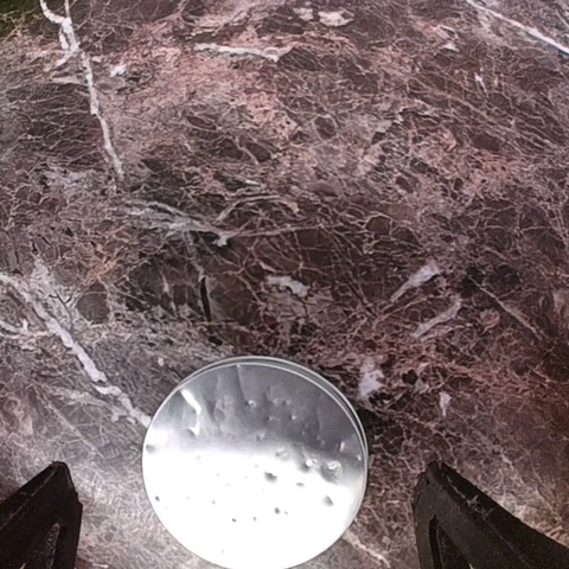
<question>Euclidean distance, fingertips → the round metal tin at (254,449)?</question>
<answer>About 0.041 m</answer>
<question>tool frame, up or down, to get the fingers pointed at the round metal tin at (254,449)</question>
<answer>Down</answer>
